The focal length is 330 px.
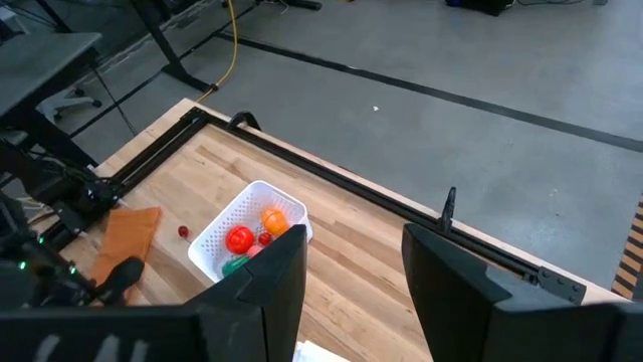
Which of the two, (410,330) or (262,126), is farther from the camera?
(262,126)

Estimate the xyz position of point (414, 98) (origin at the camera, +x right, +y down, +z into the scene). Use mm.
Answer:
(567, -554, 2144)

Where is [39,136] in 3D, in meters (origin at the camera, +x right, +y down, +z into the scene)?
(-0.946, -0.151, 1.057)

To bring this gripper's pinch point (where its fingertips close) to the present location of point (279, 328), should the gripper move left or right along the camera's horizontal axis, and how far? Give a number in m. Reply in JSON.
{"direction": "left", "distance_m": 0.021}

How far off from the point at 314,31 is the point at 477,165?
77.40 inches

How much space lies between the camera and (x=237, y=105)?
8.097 ft

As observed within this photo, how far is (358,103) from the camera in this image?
222.0 cm

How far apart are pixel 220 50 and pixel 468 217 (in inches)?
104.00

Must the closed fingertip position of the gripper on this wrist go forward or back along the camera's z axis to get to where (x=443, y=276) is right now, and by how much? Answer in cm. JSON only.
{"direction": "back", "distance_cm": 3.4}

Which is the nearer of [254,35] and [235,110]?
[235,110]

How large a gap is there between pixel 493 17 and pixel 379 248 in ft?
8.788

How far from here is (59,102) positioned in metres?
2.790

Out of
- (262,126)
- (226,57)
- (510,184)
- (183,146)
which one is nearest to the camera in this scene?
(183,146)

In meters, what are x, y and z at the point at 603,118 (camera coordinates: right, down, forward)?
(1.504, -0.351, 1.767)

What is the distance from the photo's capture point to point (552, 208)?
1.513m

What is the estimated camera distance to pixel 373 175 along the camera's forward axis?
1.821 metres

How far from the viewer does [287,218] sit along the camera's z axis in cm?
66.3

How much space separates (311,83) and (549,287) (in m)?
2.204

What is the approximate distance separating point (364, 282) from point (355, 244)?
0.242 feet

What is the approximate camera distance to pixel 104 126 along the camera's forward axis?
265.0 cm

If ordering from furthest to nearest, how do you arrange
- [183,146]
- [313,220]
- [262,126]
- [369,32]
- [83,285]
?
[369,32]
[262,126]
[183,146]
[313,220]
[83,285]

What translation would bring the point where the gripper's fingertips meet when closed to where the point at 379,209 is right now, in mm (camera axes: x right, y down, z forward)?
(91, 36, 542)

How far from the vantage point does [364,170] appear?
1.858 metres

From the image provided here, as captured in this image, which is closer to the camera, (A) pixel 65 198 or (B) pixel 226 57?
(A) pixel 65 198

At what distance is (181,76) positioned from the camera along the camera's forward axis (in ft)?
9.253

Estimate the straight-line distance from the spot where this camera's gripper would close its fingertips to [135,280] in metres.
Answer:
0.516

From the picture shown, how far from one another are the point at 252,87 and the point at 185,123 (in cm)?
174.1
